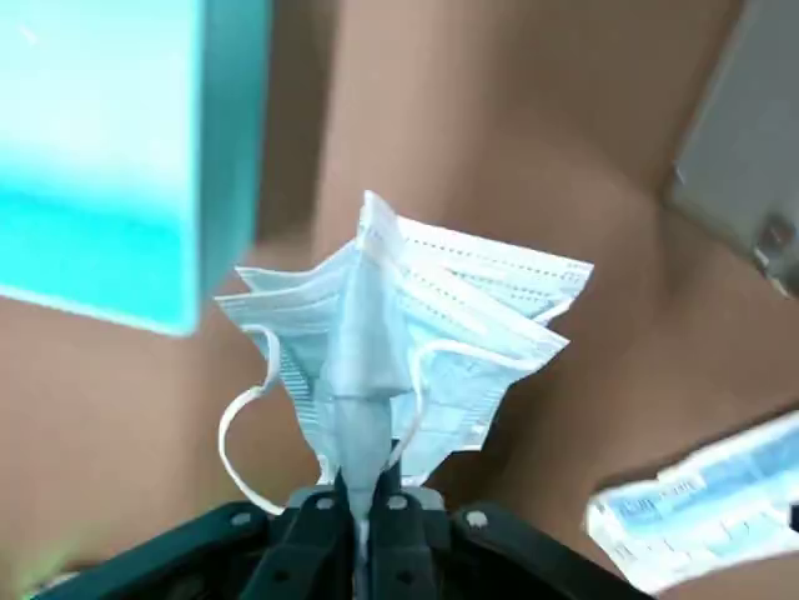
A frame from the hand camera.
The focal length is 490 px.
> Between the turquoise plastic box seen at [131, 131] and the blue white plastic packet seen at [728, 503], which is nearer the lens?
turquoise plastic box
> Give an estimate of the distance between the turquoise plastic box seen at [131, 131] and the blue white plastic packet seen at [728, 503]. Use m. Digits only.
0.515
